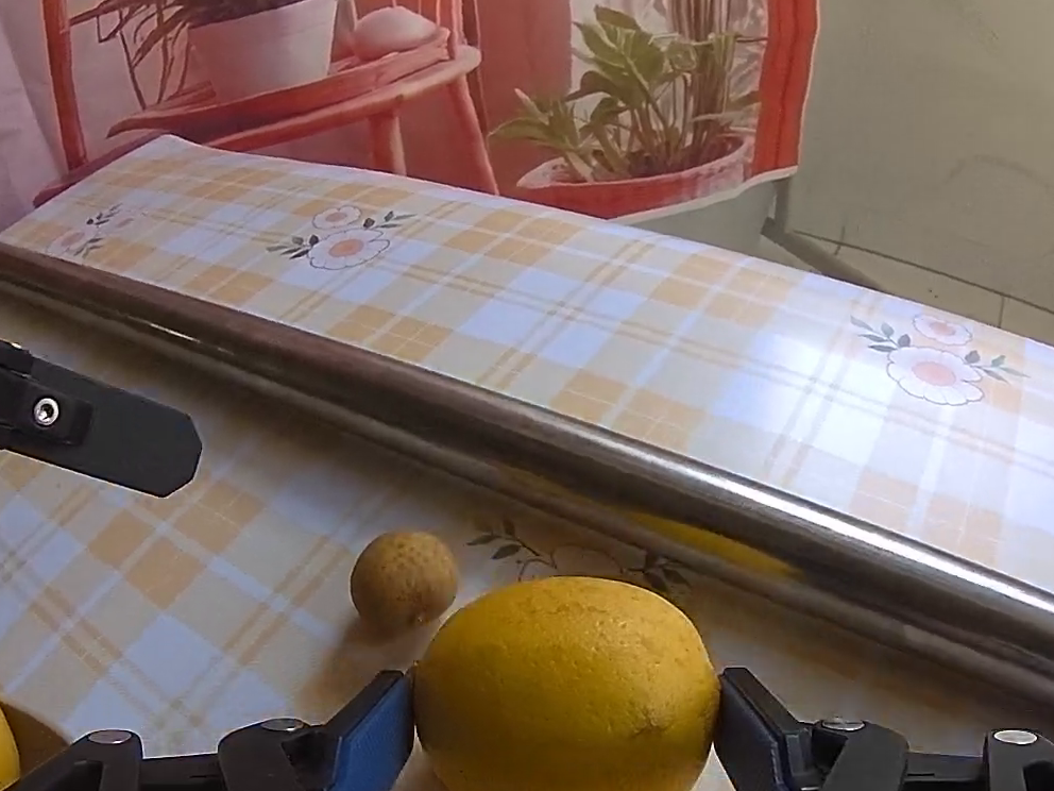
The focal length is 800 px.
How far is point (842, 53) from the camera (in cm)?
101.4
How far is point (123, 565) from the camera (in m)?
0.23
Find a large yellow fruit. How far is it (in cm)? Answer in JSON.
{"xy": [561, 701], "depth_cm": 12.1}
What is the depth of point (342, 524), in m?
0.24
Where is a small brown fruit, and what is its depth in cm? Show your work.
Position in the image: (402, 576)
Edge pixels: (351, 598), (454, 560)
Apparent size = sqrt((454 - 351)^2 + (598 - 560)^2) = 110 px
Actual size ≈ 2.9 cm
Depth = focal length * actual size / apparent size = 800 * 2.9 / 110 = 21.1 cm
